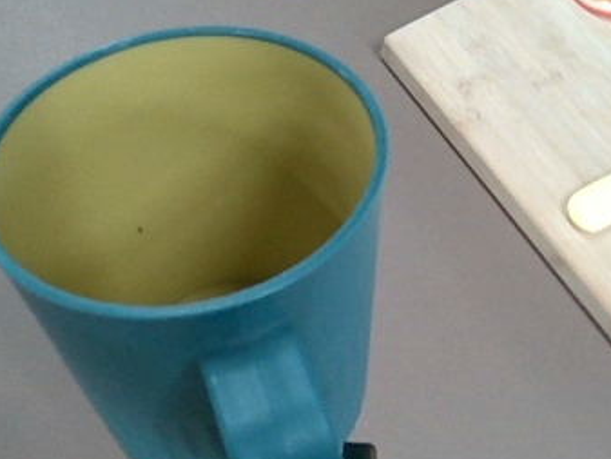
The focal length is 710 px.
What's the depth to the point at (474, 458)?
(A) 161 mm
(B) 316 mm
(B) 316 mm

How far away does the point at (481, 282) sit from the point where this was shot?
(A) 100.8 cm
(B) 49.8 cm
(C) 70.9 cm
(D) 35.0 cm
(D) 35.0 cm

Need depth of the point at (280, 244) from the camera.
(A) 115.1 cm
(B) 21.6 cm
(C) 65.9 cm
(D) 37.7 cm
(B) 21.6 cm

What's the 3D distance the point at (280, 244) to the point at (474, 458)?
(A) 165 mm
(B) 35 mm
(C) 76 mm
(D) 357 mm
(A) 165 mm

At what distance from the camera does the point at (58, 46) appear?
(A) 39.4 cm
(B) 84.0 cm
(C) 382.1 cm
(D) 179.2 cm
(A) 39.4 cm

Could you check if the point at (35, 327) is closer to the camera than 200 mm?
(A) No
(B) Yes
(A) No

